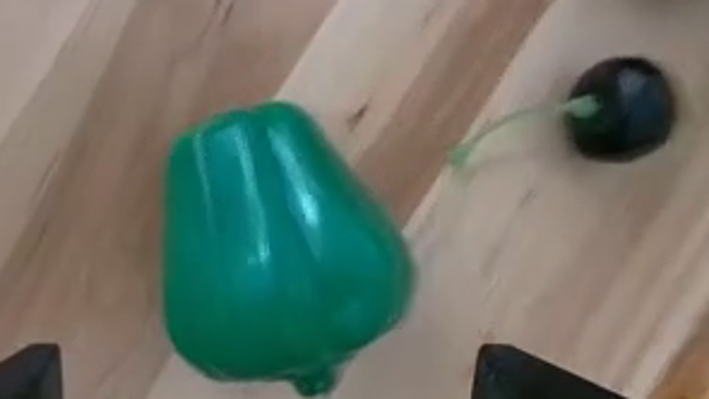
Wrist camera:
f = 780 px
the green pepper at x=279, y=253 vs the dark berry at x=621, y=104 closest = the green pepper
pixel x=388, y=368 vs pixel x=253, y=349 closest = pixel x=253, y=349
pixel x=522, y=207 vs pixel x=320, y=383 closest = pixel x=320, y=383
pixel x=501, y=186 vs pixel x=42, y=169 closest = pixel x=42, y=169
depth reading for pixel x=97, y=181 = 16.2 cm
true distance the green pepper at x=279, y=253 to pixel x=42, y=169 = 5.8 cm
